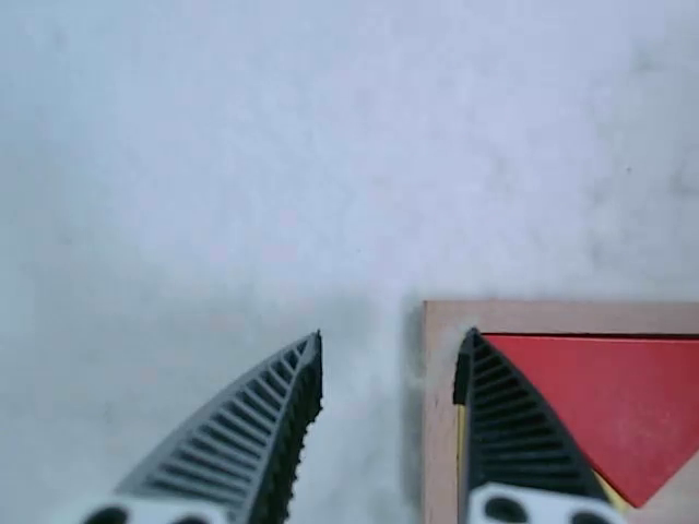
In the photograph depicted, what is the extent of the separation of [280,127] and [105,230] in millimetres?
65

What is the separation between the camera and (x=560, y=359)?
143 millimetres

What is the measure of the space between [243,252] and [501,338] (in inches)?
3.29

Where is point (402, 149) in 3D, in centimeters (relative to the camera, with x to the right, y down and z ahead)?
(1.7, -3.7, 15.8)

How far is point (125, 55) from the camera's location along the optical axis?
164mm

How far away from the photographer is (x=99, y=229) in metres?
0.159

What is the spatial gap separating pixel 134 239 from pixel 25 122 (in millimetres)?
55

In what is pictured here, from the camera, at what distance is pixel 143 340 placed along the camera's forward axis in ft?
0.511

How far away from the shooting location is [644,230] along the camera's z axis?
0.505 feet

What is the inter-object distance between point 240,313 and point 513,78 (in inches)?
4.54

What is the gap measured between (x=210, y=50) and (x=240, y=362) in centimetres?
10.2

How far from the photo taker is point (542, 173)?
0.156 metres

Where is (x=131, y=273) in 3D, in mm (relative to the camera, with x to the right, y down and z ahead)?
(-70, 3, 158)

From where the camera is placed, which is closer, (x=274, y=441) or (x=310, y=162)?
(x=274, y=441)

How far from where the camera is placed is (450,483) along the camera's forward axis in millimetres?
142

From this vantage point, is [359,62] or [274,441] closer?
[274,441]

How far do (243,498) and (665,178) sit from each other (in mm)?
153

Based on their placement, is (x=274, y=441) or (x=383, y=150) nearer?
(x=274, y=441)

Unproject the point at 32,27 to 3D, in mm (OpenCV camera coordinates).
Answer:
(-107, -79, 166)

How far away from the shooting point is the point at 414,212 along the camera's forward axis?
157 millimetres

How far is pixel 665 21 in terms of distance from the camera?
15.9 centimetres
